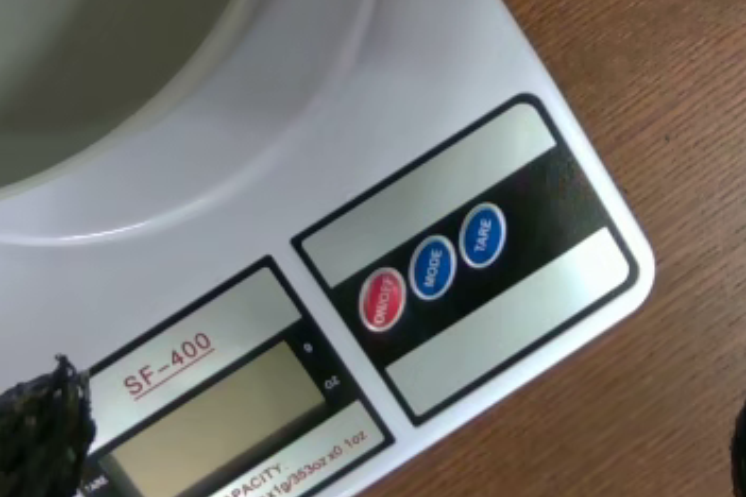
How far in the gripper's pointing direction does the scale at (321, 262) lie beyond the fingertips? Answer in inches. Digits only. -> 2.7
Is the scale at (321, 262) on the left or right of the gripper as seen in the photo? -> left
